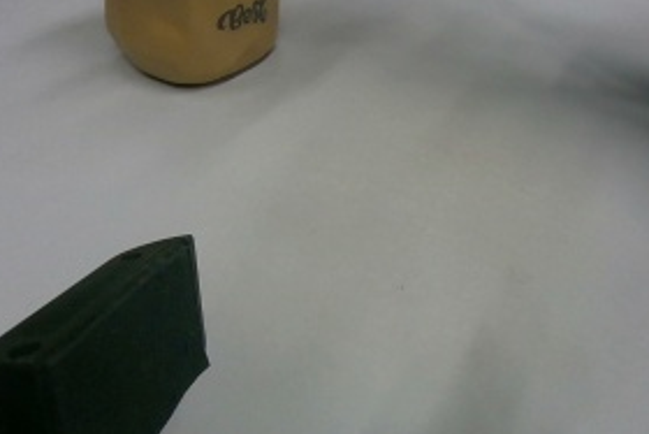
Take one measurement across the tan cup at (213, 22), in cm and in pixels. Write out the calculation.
Physical span: about 8.0 cm
Edge pixels: (107, 22), (276, 22)
Apparent span = 276 - 107 = 169 px
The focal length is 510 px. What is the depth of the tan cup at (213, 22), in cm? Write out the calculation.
Depth = focal length * physical span / apparent span = 510 * 8.0 / 169 = 24.1 cm
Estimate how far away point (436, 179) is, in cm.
23.5
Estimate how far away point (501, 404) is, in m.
0.166
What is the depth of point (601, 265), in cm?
21.6
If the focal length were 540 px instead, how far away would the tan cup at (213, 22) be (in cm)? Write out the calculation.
Depth = focal length * physical span / apparent span = 540 * 8.0 / 169 = 25.6 cm
